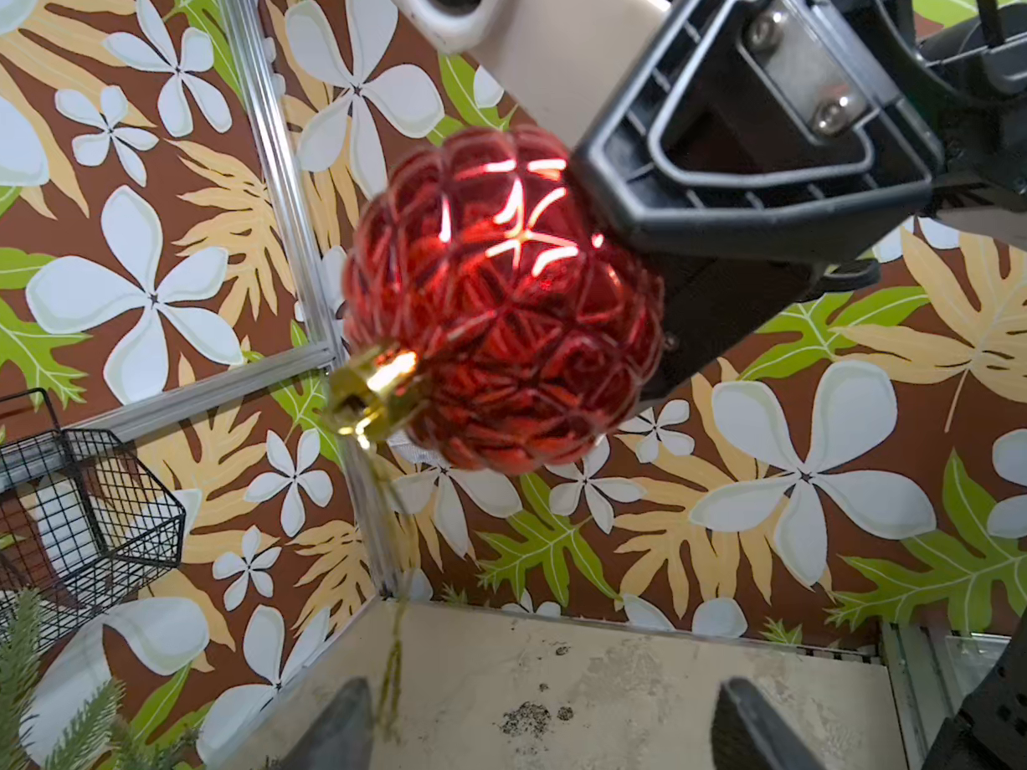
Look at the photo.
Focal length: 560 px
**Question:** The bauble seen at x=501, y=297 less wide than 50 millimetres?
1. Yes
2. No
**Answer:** 1

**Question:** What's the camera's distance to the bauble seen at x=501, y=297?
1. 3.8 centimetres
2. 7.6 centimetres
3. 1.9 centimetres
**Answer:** 2

